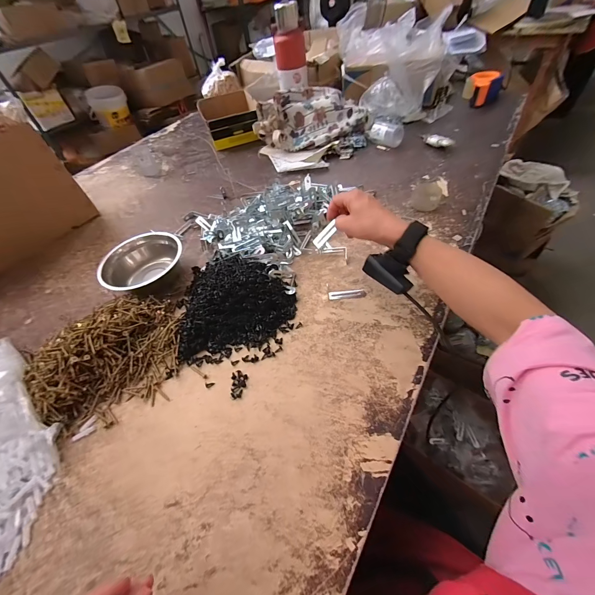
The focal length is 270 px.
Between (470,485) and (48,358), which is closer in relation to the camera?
(48,358)

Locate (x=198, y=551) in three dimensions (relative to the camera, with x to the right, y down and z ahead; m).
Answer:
(-0.103, 0.264, 0.285)

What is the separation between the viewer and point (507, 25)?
1.364m

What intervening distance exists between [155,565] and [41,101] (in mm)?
2475

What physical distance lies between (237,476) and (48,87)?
2481mm

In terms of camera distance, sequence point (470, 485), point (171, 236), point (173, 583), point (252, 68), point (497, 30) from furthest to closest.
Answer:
1. point (497, 30)
2. point (252, 68)
3. point (470, 485)
4. point (171, 236)
5. point (173, 583)

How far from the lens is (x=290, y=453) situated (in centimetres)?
33.1

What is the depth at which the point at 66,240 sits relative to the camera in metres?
0.692

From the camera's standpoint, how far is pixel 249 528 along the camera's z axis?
290 millimetres

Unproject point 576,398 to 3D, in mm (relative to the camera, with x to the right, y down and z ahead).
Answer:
(214, 78, 210)

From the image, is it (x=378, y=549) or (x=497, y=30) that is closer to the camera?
(x=378, y=549)

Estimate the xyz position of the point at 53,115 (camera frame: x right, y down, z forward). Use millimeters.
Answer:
(-1553, -1160, 1750)

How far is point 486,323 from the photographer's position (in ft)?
1.045

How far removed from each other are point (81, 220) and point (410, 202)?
0.832 meters

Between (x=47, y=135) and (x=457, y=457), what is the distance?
2.749 m

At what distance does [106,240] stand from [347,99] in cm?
88.2

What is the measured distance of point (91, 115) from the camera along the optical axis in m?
1.816

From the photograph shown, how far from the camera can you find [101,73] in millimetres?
1724

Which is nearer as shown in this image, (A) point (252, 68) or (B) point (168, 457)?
(B) point (168, 457)

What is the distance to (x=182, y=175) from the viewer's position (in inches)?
32.51

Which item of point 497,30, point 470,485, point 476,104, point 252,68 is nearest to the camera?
point 470,485

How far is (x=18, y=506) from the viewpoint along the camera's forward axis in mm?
325

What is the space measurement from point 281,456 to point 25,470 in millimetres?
325
